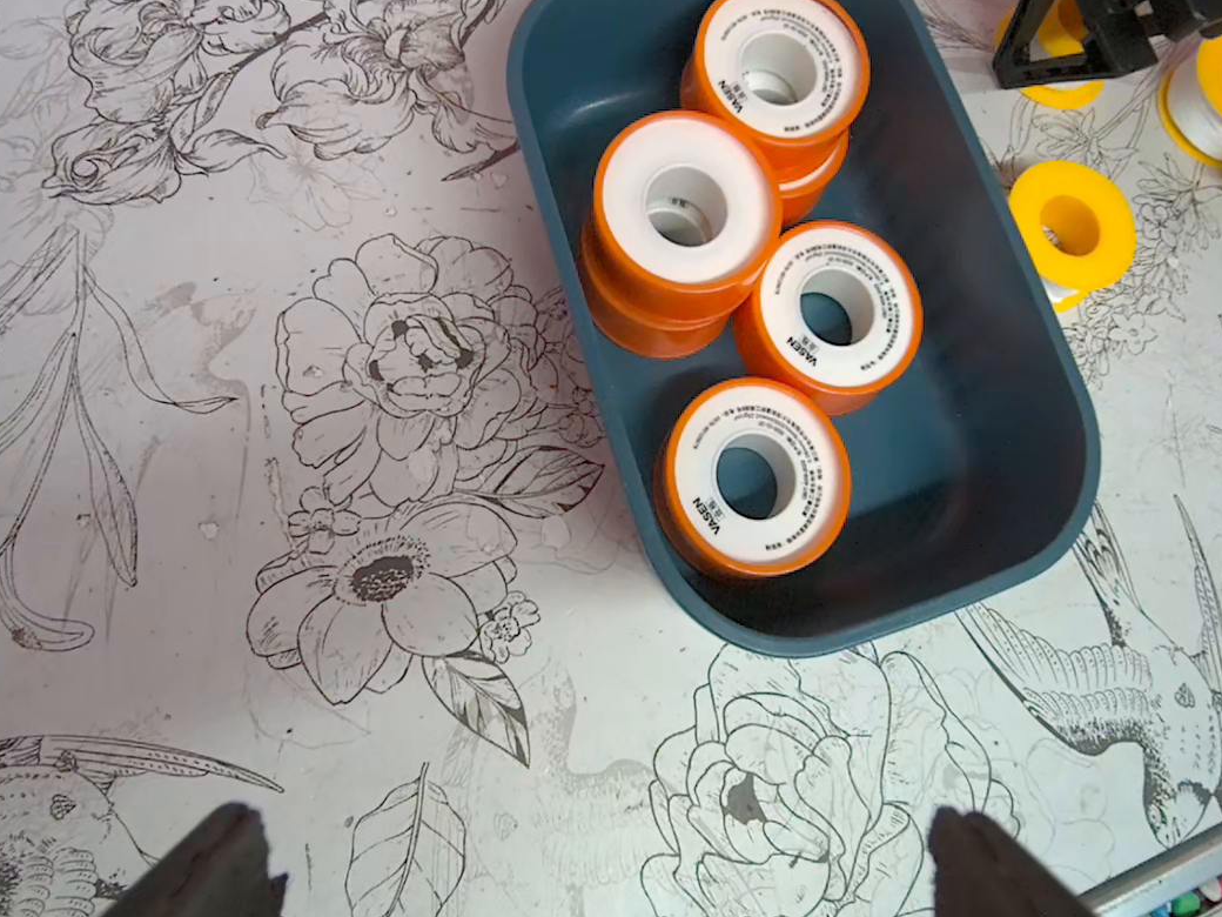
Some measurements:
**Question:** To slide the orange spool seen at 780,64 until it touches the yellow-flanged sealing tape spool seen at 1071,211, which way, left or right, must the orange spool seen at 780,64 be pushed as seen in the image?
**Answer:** right

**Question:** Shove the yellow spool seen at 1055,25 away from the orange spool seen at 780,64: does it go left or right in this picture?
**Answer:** right

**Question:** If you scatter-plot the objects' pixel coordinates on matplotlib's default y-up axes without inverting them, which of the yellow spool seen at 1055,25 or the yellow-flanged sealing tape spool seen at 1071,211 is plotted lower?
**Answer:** the yellow spool

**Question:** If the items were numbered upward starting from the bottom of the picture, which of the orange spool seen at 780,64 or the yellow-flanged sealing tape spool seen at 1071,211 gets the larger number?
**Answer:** the orange spool

